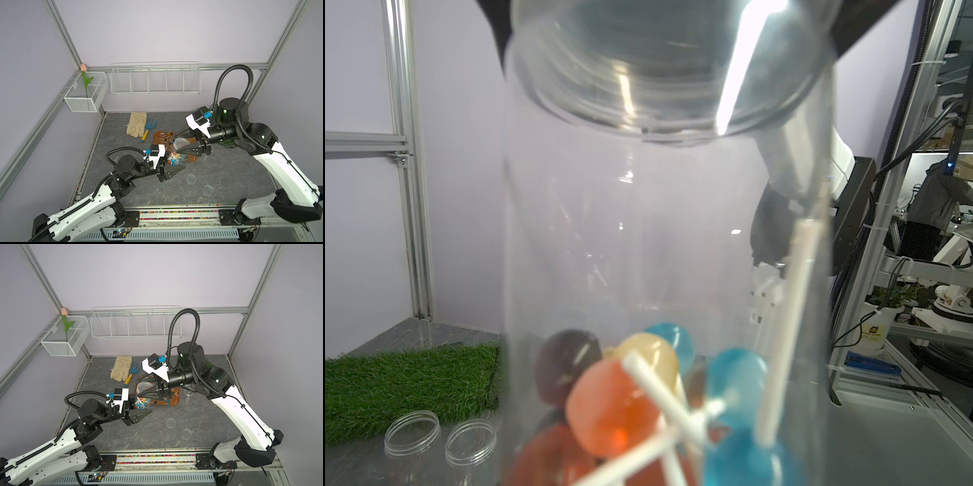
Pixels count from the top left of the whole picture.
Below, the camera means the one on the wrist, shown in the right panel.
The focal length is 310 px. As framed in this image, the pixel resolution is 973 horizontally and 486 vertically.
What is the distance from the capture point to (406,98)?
2.277ft

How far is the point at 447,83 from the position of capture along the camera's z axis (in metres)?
0.693

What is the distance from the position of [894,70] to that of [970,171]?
209mm

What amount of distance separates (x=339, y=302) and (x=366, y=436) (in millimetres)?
306

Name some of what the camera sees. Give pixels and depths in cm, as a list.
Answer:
- grass mat (338, 397): 47.2 cm

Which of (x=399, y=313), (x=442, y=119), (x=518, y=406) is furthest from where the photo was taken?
(x=399, y=313)

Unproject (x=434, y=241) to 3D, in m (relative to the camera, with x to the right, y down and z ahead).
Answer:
(-0.543, -0.001, 0.791)

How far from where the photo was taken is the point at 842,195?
337mm

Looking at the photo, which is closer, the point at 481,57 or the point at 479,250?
the point at 481,57

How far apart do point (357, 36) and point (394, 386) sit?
2.011 feet

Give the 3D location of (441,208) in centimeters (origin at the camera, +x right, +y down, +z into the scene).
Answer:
(-50.5, -8.0, 76.5)

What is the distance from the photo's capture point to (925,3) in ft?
1.730

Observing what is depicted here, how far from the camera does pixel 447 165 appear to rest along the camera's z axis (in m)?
0.738

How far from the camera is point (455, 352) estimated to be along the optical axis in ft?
1.956

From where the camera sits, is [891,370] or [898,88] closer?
[898,88]

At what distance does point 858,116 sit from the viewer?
0.601 metres

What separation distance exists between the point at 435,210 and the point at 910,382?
1.235 m

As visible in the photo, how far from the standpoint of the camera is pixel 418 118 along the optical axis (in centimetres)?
72.3
